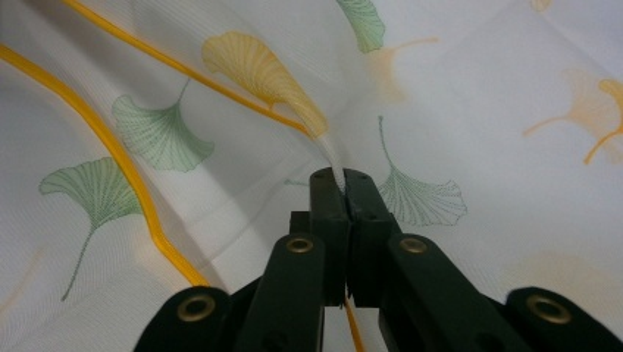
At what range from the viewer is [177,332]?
56mm

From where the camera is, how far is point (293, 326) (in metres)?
0.055

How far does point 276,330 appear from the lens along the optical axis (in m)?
0.054

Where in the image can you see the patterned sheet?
(323, 138)
